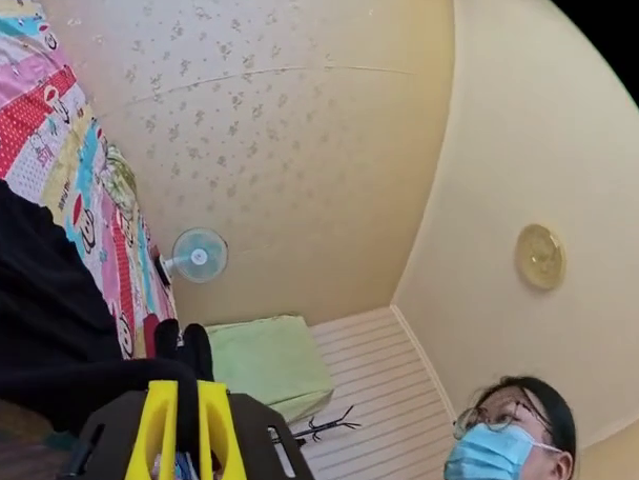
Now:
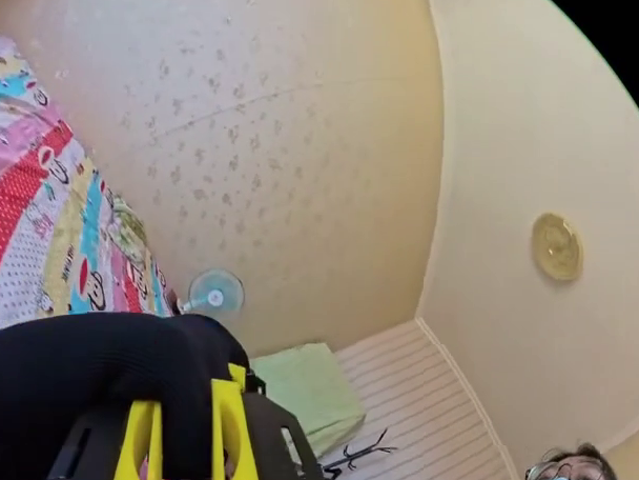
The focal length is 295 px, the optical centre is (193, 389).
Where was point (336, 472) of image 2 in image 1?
[301, 442]
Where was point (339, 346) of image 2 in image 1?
[315, 322]
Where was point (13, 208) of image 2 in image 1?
[19, 133]
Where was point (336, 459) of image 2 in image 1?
[302, 429]
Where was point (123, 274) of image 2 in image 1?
[112, 219]
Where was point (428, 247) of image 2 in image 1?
[412, 238]
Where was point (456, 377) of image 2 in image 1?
[425, 365]
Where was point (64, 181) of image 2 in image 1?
[66, 120]
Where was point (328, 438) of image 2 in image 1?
[295, 408]
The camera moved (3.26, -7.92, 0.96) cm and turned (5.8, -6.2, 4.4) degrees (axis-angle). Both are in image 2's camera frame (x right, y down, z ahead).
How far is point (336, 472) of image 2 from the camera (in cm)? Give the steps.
Same point in image 1: (301, 442)
Lens distortion: too large to triangulate
Estimated depth ~ 231.0 cm
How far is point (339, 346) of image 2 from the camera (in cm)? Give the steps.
Same point in image 1: (315, 322)
Lens distortion: too large to triangulate
Estimated depth ~ 279.1 cm
